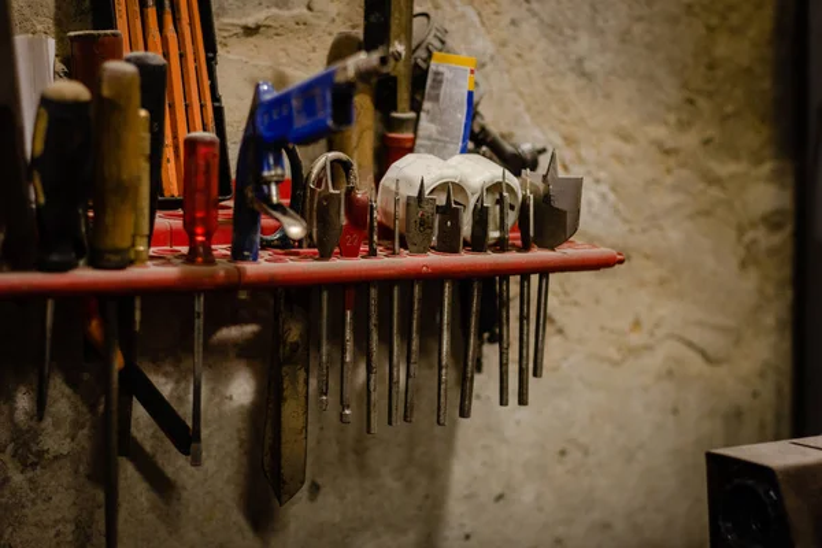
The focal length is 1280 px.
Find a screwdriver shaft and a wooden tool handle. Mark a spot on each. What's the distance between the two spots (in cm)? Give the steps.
Screwdriver shaft: pixel (197, 382), depth ≈ 81.8 cm
Wooden tool handle: pixel (115, 165), depth ≈ 75.1 cm
Gap across the image ≈ 13.8 cm
Depth gap = 81.8 − 75.1 = 6.7 cm
Total distance = √(gap across the image² + depth gap²) = √(13.8² + 6.7²) = 15.3 cm
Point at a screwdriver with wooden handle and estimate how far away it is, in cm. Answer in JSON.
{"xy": [59, 193], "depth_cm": 74.1}
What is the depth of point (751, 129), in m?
1.177
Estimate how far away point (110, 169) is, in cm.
75.2
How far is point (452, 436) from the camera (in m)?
1.055
